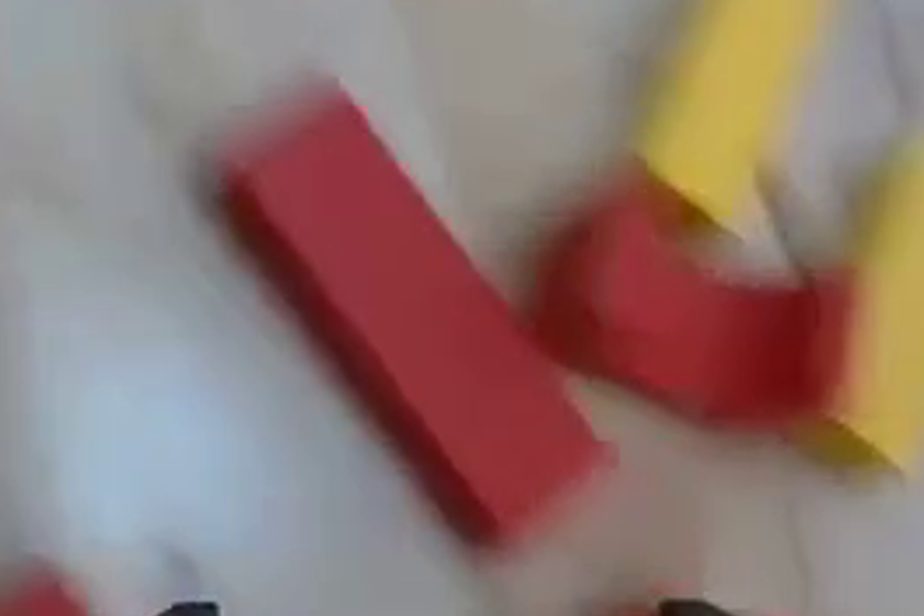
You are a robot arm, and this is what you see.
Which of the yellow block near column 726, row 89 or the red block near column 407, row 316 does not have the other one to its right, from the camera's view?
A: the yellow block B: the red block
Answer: A: the yellow block
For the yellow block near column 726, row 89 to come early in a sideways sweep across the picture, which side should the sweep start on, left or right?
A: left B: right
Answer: B: right
